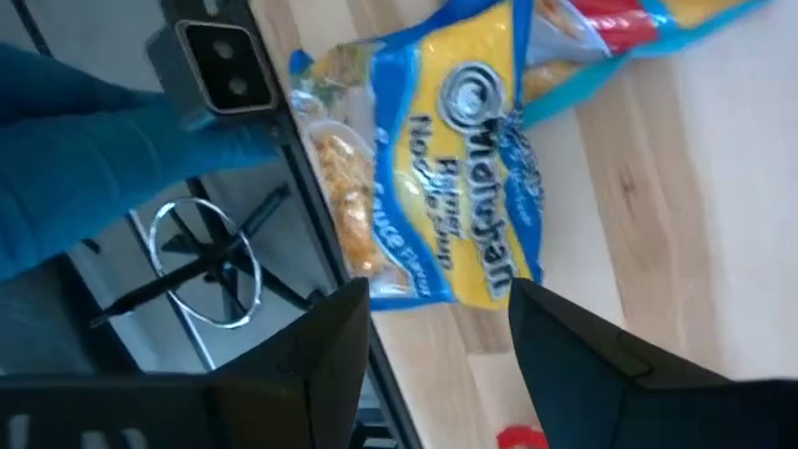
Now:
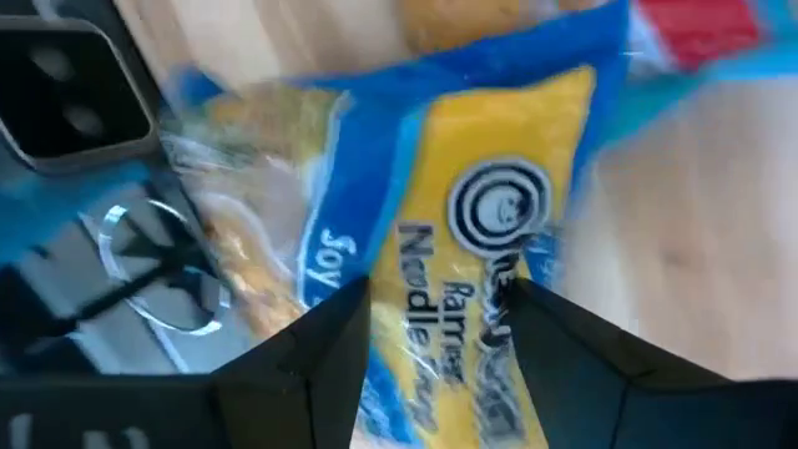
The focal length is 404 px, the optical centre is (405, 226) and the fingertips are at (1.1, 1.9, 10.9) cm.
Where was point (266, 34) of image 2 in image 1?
[351, 19]
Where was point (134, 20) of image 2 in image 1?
[264, 25]
